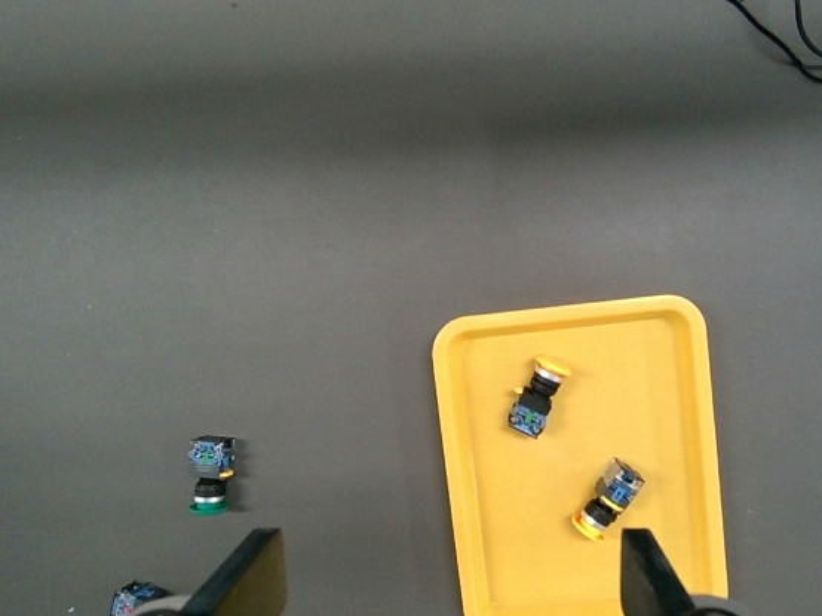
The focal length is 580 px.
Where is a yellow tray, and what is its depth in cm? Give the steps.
Location: (634, 402)
Opposite edges: (448, 484), (715, 456)
Apparent size = √((715 − 448)² + (484 − 456)²) = 268 px
True size ≈ 26.6 cm
Depth = focal length × true size ÷ apparent size = 580 × 26.6 ÷ 268 = 57.6 cm
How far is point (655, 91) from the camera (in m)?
0.563
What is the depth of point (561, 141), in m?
0.572
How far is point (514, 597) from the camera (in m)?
0.602
